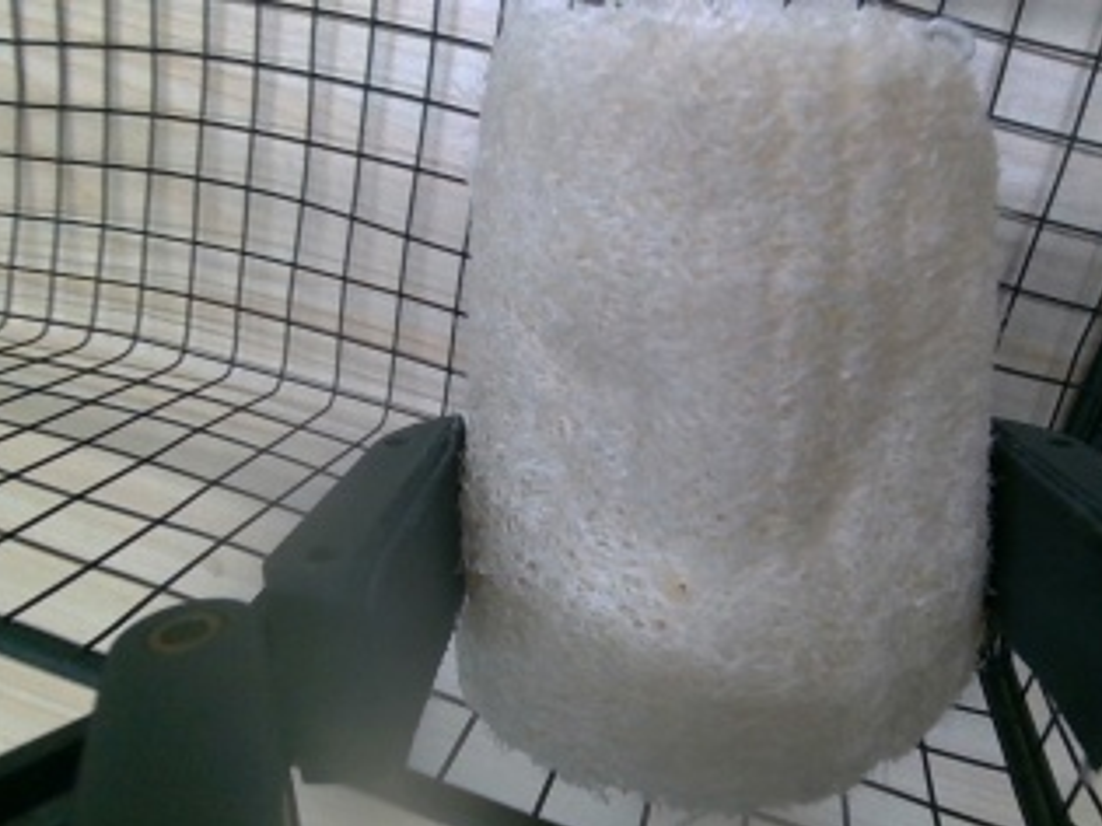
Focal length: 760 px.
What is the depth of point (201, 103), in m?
0.162
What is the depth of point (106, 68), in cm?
16.5
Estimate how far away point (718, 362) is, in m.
0.069
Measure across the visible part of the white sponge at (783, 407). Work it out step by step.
Actual size: about 5.5 cm
Opposite edges: (467, 399), (988, 413)
Size in pixels = sqrt((988 - 467)^2 + (413 - 399)^2) = 521 px
